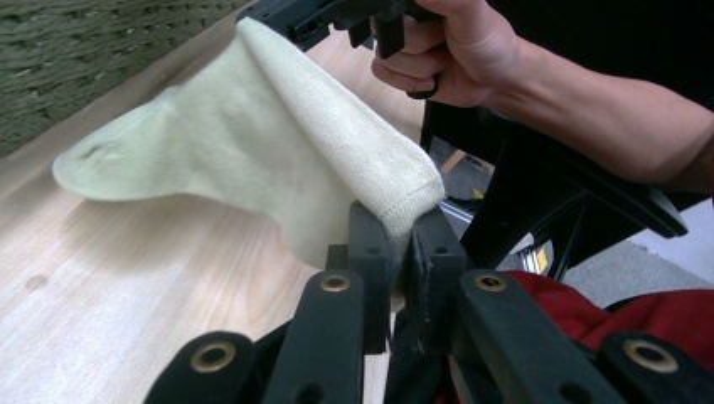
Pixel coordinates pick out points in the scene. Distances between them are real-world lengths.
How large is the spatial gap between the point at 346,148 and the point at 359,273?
0.04 metres

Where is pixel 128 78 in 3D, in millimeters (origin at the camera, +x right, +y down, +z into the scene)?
(-140, -76, 222)

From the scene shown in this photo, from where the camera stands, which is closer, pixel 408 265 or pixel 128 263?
pixel 408 265

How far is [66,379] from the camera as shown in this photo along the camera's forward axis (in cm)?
12.5

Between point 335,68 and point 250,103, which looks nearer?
point 250,103

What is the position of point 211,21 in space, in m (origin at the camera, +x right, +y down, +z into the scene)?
(-0.119, -0.147, 0.295)

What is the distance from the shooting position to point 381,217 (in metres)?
0.09

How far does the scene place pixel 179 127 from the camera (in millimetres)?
162

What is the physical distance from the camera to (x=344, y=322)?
2.30 inches

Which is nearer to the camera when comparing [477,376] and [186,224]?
[477,376]

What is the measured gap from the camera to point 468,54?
0.715 feet

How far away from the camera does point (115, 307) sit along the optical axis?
0.14 m

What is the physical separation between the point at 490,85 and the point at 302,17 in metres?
0.15

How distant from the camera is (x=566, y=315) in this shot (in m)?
0.28

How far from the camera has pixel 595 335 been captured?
10.11 inches

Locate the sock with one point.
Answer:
[278, 159]

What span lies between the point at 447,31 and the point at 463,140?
4.185 ft

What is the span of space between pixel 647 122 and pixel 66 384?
1.288 feet
